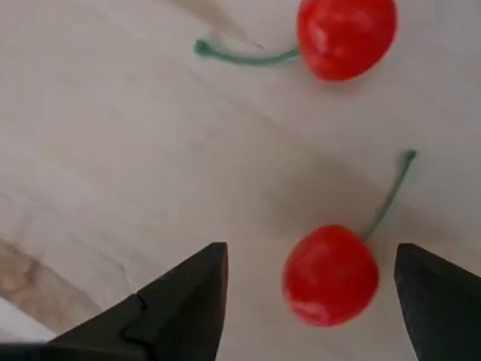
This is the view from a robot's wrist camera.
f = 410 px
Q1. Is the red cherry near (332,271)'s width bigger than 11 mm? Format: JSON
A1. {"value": true}

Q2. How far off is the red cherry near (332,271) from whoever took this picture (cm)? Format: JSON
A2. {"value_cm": 9.9}

